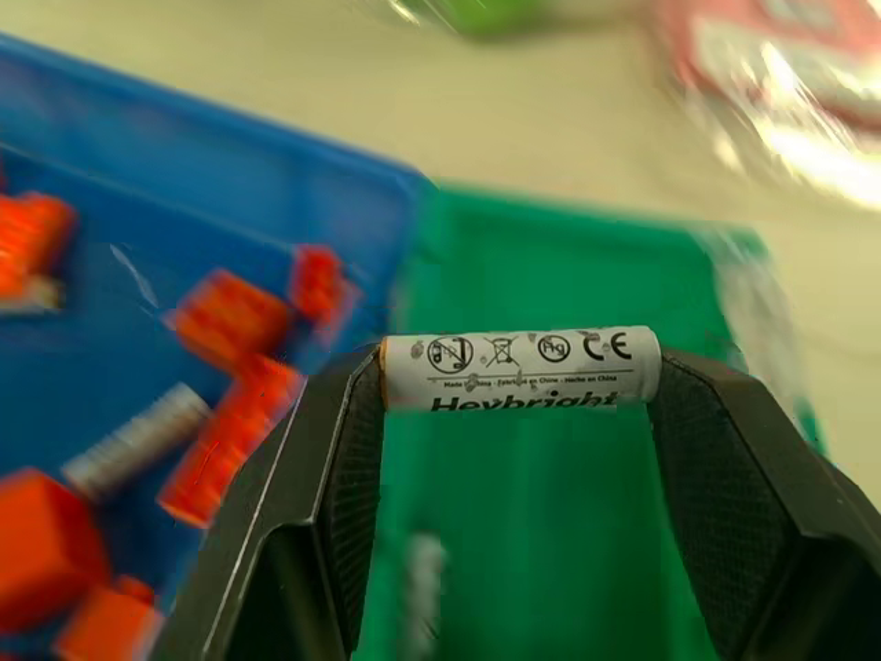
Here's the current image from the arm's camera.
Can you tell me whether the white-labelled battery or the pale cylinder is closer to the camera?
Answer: white-labelled battery
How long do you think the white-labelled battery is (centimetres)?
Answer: 4.6
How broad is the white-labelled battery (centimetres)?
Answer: 1.3
